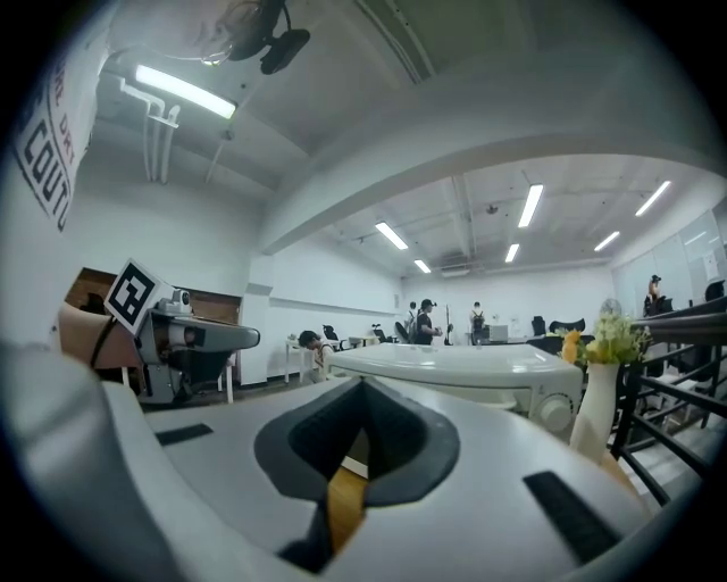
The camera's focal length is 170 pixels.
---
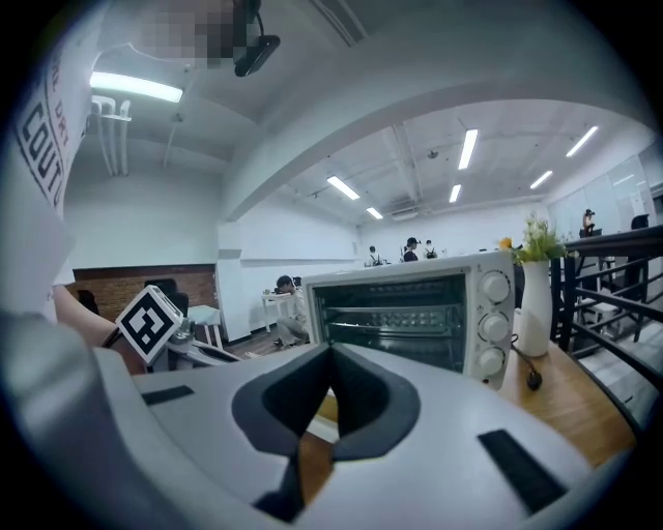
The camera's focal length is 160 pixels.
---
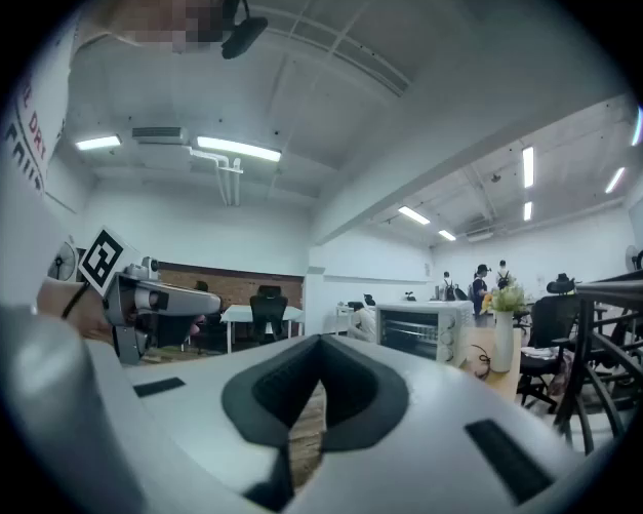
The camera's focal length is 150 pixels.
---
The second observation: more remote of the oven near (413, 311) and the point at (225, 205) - the point at (225, 205)
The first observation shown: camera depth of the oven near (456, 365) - 0.23 metres
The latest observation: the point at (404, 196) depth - 1.61 metres
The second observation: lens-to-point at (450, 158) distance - 3.02 metres
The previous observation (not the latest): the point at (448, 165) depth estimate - 3.29 metres
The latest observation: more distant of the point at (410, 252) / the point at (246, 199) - the point at (410, 252)
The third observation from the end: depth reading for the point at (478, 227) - 3.88 metres
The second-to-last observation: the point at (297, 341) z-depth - 2.04 metres
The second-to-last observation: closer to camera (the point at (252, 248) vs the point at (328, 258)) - the point at (252, 248)
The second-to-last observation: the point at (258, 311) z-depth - 2.88 metres
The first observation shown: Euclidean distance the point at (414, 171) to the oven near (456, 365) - 1.34 metres
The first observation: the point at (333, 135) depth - 1.73 metres
